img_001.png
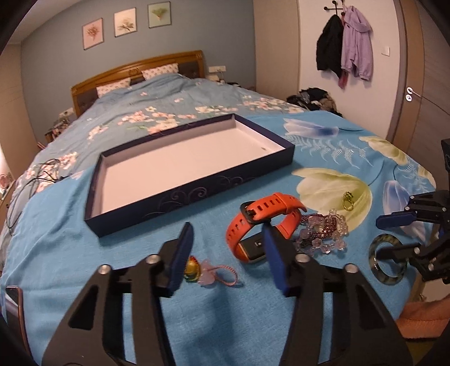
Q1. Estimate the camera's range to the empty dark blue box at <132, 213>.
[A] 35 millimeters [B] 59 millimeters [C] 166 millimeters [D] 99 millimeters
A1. [C] 166 millimeters

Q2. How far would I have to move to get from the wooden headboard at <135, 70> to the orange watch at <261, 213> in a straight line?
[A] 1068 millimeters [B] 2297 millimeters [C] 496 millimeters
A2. [B] 2297 millimeters

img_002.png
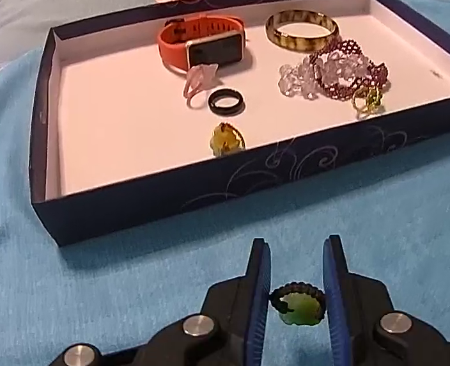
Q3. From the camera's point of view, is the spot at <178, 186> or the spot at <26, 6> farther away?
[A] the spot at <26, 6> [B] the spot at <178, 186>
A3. [A] the spot at <26, 6>

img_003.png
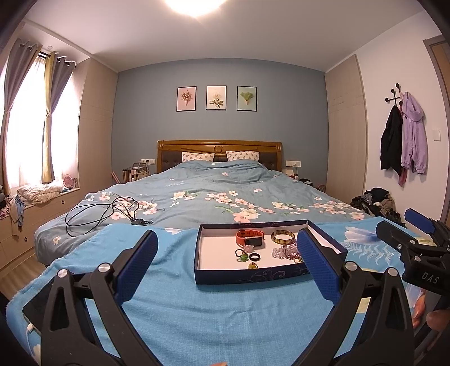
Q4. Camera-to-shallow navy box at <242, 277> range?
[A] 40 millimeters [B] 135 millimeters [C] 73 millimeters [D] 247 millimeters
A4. [D] 247 millimeters

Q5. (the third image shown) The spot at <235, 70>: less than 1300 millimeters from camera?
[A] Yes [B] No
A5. [B] No

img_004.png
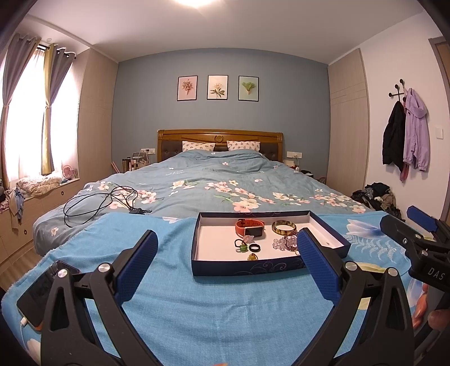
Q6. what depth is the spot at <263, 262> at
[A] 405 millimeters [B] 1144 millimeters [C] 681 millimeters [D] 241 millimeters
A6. [D] 241 millimeters

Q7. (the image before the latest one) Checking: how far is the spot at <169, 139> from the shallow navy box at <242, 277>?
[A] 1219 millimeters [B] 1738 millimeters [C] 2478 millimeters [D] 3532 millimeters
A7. [C] 2478 millimeters

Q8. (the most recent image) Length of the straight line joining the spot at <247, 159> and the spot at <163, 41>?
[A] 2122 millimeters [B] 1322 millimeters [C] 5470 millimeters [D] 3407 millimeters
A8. [A] 2122 millimeters

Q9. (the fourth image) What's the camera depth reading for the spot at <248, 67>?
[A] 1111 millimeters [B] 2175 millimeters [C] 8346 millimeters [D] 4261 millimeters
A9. [B] 2175 millimeters

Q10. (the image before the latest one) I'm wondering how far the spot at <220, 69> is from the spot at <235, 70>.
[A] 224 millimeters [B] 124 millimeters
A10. [A] 224 millimeters

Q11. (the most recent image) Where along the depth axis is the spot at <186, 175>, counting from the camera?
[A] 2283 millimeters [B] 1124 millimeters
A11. [B] 1124 millimeters

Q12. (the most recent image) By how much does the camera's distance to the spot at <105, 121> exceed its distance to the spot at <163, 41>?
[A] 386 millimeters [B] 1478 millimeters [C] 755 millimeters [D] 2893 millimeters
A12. [A] 386 millimeters

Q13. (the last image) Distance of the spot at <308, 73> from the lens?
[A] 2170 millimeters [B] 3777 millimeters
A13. [A] 2170 millimeters

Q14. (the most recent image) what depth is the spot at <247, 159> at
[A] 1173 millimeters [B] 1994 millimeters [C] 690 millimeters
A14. [B] 1994 millimeters

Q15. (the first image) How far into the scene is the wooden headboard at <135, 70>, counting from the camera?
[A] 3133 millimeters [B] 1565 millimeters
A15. [B] 1565 millimeters

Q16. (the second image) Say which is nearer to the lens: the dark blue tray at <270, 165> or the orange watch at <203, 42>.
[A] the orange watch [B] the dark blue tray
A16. [B] the dark blue tray

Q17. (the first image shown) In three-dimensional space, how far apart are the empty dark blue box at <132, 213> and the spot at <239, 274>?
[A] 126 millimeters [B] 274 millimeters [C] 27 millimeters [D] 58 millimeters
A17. [A] 126 millimeters

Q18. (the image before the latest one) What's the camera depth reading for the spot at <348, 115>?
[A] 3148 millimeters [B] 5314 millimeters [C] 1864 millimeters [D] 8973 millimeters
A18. [C] 1864 millimeters

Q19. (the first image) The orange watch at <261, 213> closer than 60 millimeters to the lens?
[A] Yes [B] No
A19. [B] No

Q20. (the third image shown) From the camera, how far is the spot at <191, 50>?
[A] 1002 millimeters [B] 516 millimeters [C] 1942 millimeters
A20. [C] 1942 millimeters

